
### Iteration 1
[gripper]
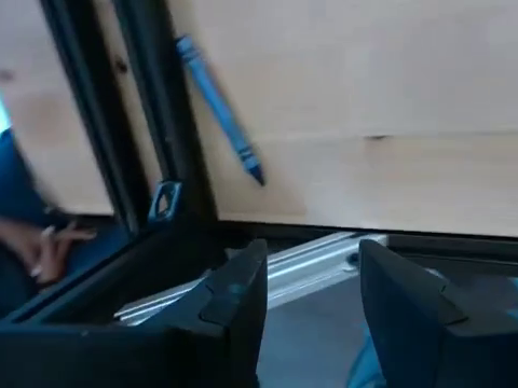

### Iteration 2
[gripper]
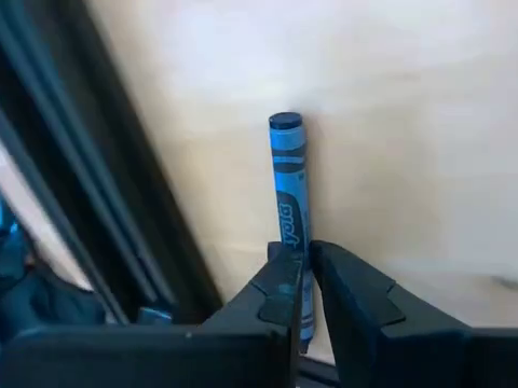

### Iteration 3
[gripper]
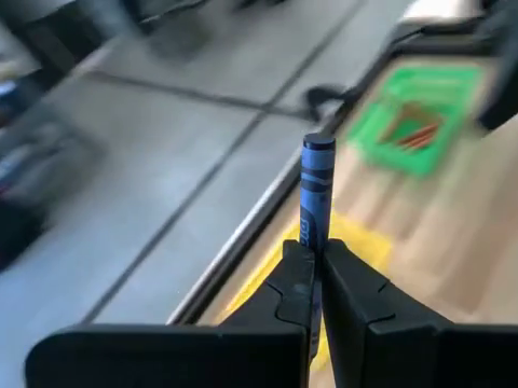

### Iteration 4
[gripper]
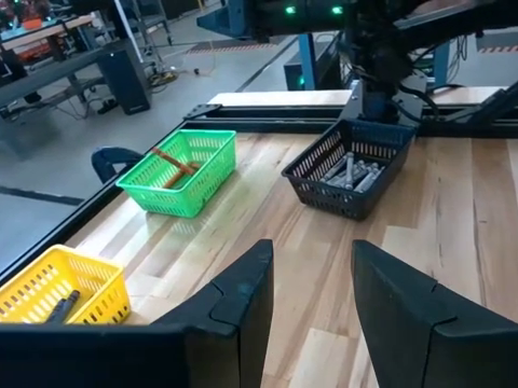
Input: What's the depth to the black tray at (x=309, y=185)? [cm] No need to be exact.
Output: 40
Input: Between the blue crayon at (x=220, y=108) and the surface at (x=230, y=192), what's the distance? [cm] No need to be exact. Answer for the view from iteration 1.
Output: 5
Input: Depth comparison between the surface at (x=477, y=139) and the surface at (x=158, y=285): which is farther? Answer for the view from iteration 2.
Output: surface at (x=158, y=285)
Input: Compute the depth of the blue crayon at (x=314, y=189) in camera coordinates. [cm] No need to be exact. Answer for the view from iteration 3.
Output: 9
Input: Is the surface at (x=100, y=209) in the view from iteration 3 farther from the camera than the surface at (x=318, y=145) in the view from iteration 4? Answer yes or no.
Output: Yes
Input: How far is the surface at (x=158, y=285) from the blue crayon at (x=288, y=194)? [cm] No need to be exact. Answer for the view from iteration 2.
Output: 7
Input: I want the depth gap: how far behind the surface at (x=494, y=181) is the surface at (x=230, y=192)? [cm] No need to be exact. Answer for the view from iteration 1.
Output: 7
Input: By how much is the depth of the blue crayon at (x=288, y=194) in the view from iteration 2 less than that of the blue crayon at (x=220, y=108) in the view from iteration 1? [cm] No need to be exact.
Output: 11
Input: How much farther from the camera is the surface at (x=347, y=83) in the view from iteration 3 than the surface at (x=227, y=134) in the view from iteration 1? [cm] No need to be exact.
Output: 190
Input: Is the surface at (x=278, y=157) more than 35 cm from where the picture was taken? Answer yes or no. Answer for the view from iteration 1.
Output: No
